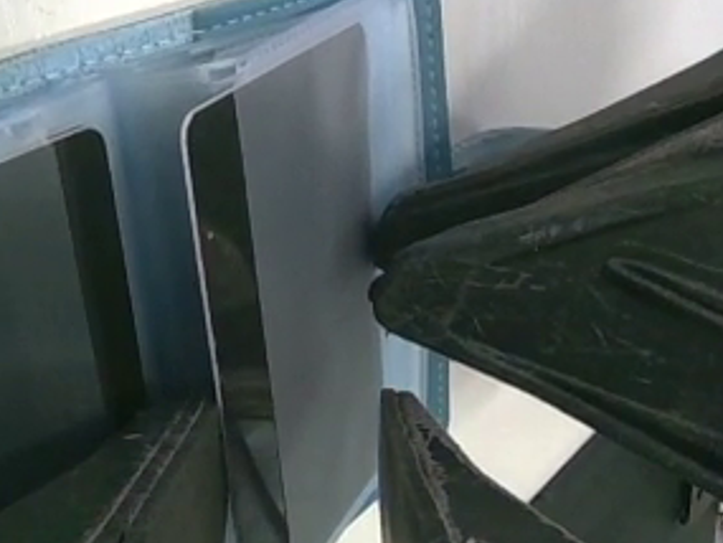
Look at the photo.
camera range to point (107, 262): 12.8 centimetres
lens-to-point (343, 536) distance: 20.3 centimetres
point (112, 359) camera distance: 13.3 centimetres
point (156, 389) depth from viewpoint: 14.1 centimetres
